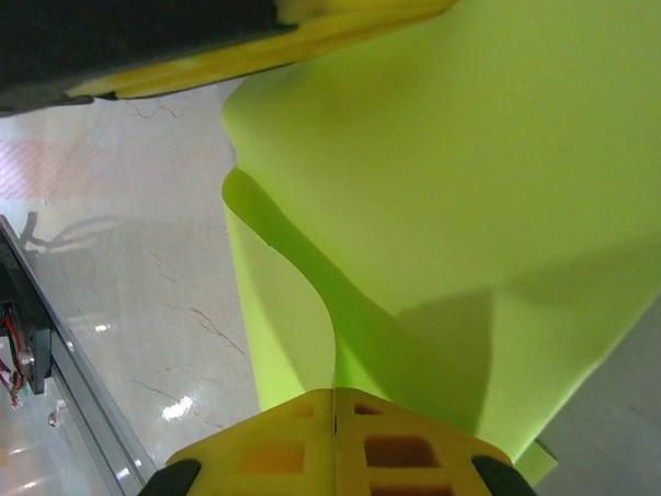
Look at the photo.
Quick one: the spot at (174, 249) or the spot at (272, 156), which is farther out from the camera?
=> the spot at (174, 249)
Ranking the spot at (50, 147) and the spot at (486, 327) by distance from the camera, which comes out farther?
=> the spot at (50, 147)
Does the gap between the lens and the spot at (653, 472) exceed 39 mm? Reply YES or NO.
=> YES
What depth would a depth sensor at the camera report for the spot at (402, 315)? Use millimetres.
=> ~87 mm
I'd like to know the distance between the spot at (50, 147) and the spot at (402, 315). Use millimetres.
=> ~249 mm
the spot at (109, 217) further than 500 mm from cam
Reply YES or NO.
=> NO
